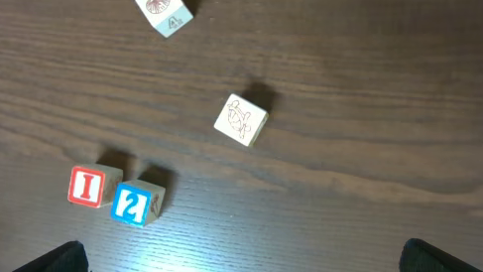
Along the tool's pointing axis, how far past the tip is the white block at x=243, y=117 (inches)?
6.1 in

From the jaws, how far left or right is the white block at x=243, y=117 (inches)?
0.1 in to the right

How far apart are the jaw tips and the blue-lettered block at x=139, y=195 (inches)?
7.0 in

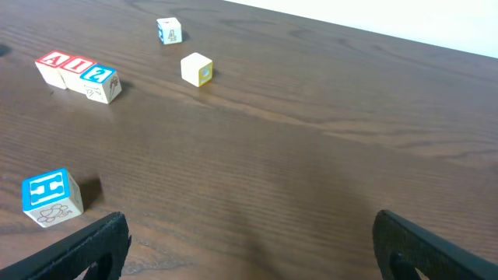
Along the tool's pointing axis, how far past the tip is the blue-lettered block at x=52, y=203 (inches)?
3.1 in

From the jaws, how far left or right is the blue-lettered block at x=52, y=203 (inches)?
5.7 in to the left

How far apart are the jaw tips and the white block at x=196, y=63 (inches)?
10.8 in

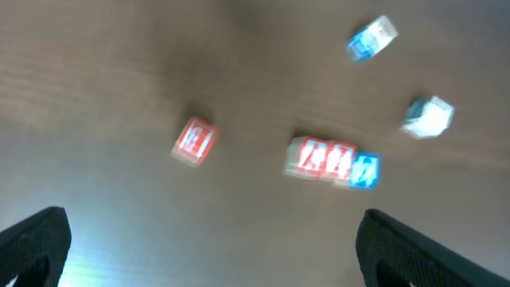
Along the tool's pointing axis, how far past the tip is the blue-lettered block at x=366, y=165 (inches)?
8.0 in

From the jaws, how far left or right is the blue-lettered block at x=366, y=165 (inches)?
6.5 in to the right

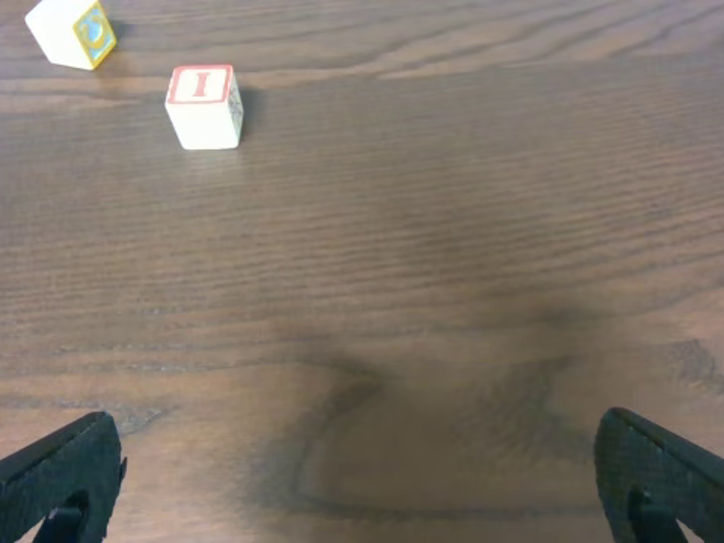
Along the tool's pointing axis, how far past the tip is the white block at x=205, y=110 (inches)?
6.9 in

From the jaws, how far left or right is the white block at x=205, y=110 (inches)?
2.8 in to the left

